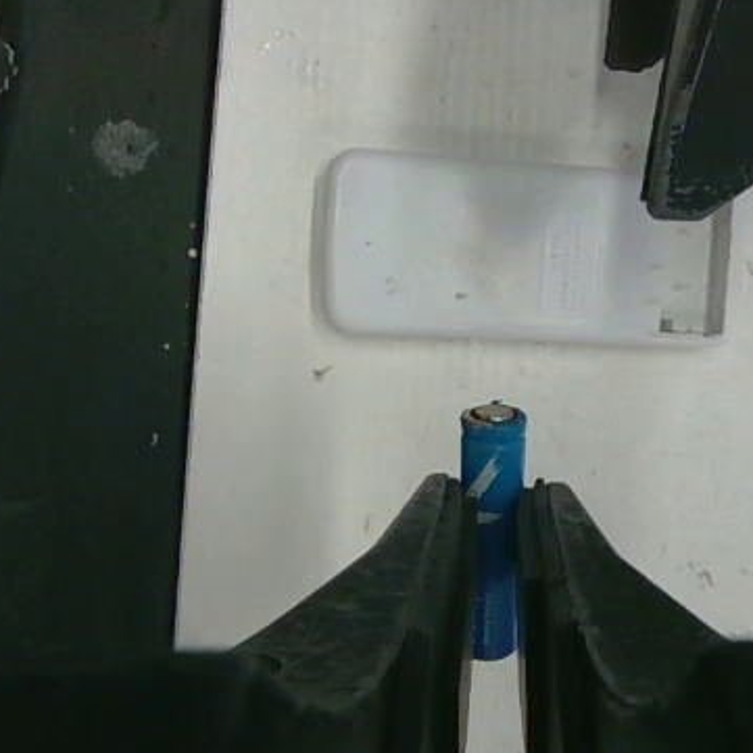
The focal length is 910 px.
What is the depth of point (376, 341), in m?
0.285
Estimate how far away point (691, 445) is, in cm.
31.2
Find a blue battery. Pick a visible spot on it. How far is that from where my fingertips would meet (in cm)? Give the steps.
Where the fingertips would meet: at (494, 502), depth ≈ 14.9 cm
Blue battery: at (491, 449), depth ≈ 13.9 cm
Forward = object depth - fingertip depth = 13.9 - 14.9 = -1.0 cm
Right of the fingertips ≈ 0.0 cm
Down from the fingertips ≈ -0.9 cm
Straight-line distance = sqrt(forward^2 + right^2 + down^2) = sqrt((-1.0)^2 + 0.0^2 + (-0.9)^2) = 1.3 cm
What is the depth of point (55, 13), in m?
0.253
